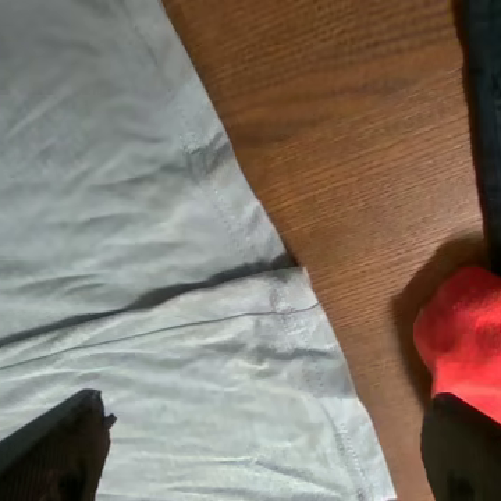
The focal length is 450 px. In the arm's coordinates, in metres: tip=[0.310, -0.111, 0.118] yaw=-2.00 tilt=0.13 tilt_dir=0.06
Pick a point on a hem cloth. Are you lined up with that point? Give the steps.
Hem cloth: at (34, 209)
Spot straight below the gripper: (282, 241)
Offset right in the picture ~ -0.122 m
Offset up in the picture ~ 0.014 m
Picture right, in the arm's axes = (cos(yaw), sin(yaw)) = (cos(-2.00), sin(-2.00)) = (-0.416, -0.909)
Picture up, in the arm's axes = (-sin(yaw), cos(yaw)) = (0.909, -0.416)
Move = offset right * picture right + offset up * picture up = -0.122 * (-0.416, -0.909) + 0.014 * (0.909, -0.416) = (0.063, 0.105) m
Goal = tip + move = (0.310, -0.111) + (0.063, 0.105) = (0.373, -0.006) m
Length of the move = sqrt(0.063**2 + 0.105**2) = 0.122 m
Lined up (within 0.02 m)? 0.122 >= 0.02, so no
